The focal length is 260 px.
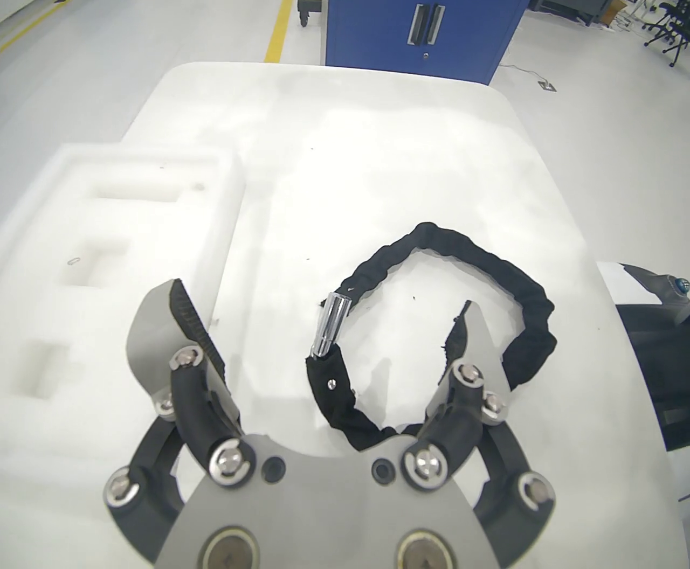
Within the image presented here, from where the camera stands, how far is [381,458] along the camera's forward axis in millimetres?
61

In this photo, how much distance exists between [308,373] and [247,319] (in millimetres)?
74

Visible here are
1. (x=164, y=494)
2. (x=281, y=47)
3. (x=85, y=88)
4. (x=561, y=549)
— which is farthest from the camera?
(x=281, y=47)

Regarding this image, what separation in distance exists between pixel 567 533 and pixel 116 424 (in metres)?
0.327

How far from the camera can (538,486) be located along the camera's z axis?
6.0 centimetres

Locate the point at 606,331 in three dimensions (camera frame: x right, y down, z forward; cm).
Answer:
(28.2, 4.4, 24.4)

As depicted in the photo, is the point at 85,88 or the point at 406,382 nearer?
the point at 406,382

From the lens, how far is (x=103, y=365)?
171 millimetres

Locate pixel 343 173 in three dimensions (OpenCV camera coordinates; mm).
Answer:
(17, -145, 322)

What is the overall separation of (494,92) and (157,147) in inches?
21.93

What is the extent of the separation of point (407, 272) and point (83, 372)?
276 mm

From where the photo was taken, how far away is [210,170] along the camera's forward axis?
26.0 cm

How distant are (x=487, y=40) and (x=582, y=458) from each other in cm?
118.1

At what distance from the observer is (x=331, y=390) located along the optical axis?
0.189 metres

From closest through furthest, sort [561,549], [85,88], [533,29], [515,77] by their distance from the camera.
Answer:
1. [561,549]
2. [85,88]
3. [515,77]
4. [533,29]

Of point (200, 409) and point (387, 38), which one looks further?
point (387, 38)

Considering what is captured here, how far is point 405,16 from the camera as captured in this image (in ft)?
2.428

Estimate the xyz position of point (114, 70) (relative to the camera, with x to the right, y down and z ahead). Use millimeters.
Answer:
(-1357, -1374, 1465)

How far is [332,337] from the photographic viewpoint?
19.2cm

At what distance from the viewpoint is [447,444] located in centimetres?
6.6

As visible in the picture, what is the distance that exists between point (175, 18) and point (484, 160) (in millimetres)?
2878

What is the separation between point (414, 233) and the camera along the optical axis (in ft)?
0.862

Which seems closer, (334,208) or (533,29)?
(334,208)
